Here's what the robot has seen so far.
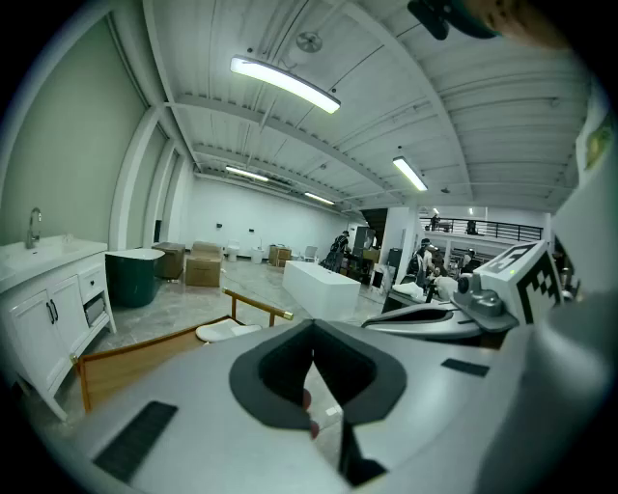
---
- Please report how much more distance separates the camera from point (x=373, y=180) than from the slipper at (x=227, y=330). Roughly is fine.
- Subtracting the depth of the slipper at (x=227, y=330) from that of point (x=373, y=180) gives 2.5 m.
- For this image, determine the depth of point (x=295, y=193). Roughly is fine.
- From the viewpoint of this photo, point (x=295, y=193) is 5.2 m away.
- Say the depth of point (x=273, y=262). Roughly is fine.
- In camera coordinates, point (x=273, y=262) has a depth of 4.6 m.
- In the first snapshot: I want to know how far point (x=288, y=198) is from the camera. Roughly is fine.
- Point (x=288, y=198) appears at a camera distance of 5.1 m.
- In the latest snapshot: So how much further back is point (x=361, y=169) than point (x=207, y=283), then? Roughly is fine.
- Subtracting the depth of point (x=207, y=283) from that of point (x=361, y=169) gives 0.6 m.
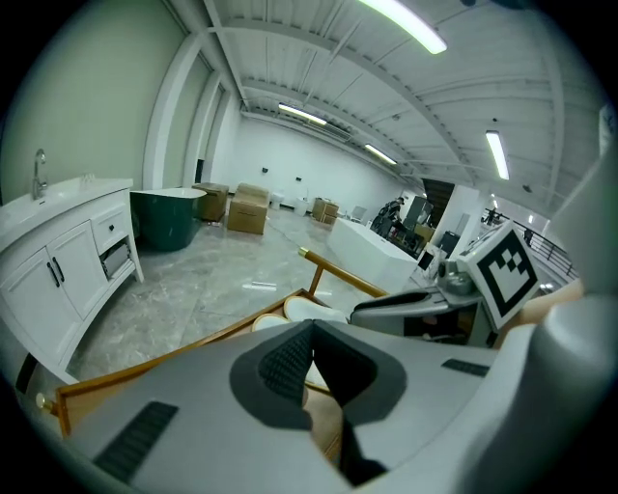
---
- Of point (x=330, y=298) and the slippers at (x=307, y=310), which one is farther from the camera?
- As for the slippers at (x=307, y=310) and point (x=330, y=298), the farther away is point (x=330, y=298).
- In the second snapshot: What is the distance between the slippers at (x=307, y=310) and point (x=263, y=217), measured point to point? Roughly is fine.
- Straight-line distance, the slippers at (x=307, y=310) to point (x=263, y=217): 2.1 m.
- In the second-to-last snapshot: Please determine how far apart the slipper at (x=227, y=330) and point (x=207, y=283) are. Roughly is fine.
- The distance from the slipper at (x=227, y=330) to point (x=207, y=283) is 2.2 m.
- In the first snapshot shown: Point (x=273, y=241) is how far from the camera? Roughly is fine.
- The camera's distance to point (x=273, y=241) comes out to 5.3 m.
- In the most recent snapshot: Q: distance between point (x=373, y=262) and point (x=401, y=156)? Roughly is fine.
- Point (x=401, y=156) lies at a distance from point (x=373, y=262) of about 3.6 m.
